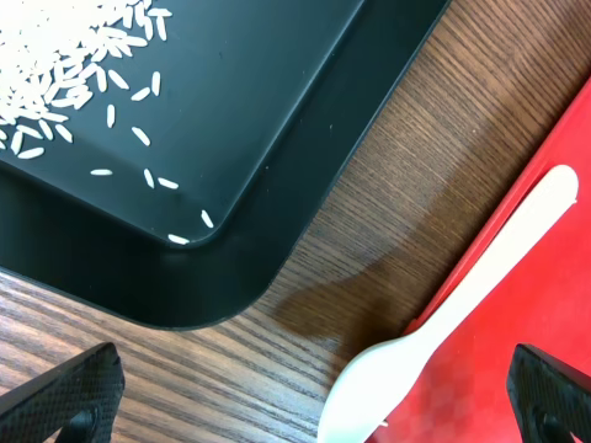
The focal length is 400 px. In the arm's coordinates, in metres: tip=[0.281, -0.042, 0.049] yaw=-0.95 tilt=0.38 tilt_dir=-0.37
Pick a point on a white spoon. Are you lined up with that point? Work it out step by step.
White spoon: at (379, 375)
Going straight down, the gripper lands at: (264, 271)
Offset right in the image ≈ 0.037 m
Offset up in the image ≈ -0.035 m
Image right, in the arm's axes = (cos(yaw), sin(yaw)) = (cos(-0.95), sin(-0.95)) = (0.582, -0.813)
Image up, in the arm's axes = (-sin(yaw), cos(yaw)) = (0.813, 0.582)
Move = offset right * image right + offset up * image up = 0.037 * (0.582, -0.813) + (-0.035) * (0.813, 0.582) = (-0.007, -0.050) m
Target = tip + move = (0.281, -0.042) + (-0.007, -0.050) = (0.274, -0.092) m
Distance to move = sqrt((-0.007)^2 + (-0.050)^2) = 0.050 m
Lined up (within 0.02 m)? 0.050 >= 0.02, so no
